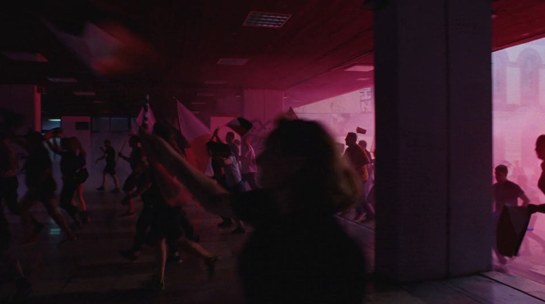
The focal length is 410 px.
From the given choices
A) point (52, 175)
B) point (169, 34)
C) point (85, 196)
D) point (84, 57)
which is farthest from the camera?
point (85, 196)

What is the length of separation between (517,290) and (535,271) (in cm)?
160

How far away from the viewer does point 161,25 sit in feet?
25.6

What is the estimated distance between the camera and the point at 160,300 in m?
4.65

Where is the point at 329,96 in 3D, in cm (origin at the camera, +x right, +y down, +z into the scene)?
(287, -279, 2036)

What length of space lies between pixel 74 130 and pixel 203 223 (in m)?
21.9

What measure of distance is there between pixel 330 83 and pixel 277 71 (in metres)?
3.62

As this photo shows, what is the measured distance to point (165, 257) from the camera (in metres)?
5.21

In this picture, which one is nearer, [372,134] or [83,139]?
[83,139]

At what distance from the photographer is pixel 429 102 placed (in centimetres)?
516

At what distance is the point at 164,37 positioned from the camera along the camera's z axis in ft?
28.3

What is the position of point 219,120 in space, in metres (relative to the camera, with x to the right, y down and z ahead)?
(-2.93, -1.74, 22.53)

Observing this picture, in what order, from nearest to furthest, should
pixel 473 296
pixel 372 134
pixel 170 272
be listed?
pixel 473 296, pixel 170 272, pixel 372 134

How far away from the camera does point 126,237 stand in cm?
803

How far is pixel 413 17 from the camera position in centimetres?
510

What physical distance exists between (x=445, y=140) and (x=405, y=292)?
1.96 metres

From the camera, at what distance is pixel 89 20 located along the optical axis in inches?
81.4

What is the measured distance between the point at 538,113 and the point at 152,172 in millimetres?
31963

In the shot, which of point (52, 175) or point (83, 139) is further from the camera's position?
point (83, 139)

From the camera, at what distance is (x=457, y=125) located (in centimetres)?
525

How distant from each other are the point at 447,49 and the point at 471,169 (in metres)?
1.60

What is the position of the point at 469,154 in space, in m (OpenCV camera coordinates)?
(2.57, 0.04, 5.29)

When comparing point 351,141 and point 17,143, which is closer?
point 17,143
